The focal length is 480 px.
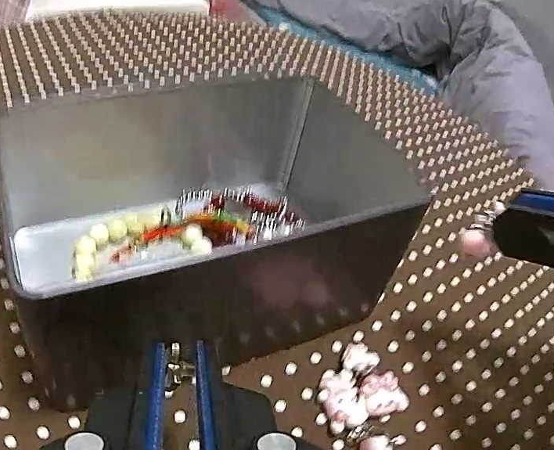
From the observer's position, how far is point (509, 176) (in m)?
0.338

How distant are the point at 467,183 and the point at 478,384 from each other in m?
0.160

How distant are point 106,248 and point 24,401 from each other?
7.5 centimetres

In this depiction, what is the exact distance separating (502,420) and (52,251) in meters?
0.208

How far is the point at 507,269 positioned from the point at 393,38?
3.481ft

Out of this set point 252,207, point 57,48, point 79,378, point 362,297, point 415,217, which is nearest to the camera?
point 79,378

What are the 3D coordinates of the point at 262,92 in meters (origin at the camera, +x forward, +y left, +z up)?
(0.212, 0.005, 0.059)

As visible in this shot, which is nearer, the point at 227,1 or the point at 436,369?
the point at 436,369

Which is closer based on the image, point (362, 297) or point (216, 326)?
point (216, 326)

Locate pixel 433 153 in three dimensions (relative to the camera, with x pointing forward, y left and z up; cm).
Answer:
(33.0, -11.2, 5.0)

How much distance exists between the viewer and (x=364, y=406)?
16.9 centimetres

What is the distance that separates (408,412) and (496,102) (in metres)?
0.794

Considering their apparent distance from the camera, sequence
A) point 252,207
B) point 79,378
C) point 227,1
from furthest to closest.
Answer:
point 227,1
point 252,207
point 79,378

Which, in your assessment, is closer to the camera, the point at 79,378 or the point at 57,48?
the point at 79,378

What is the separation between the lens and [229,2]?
1511 mm

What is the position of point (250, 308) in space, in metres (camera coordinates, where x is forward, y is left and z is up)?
(0.150, 0.008, -0.026)

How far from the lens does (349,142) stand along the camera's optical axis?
205 millimetres

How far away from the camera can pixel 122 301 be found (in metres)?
0.117

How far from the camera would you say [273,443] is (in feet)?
0.250

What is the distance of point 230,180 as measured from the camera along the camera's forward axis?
0.784ft

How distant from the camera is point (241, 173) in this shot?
0.787ft

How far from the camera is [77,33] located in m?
0.362

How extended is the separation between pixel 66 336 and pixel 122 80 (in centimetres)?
24.3
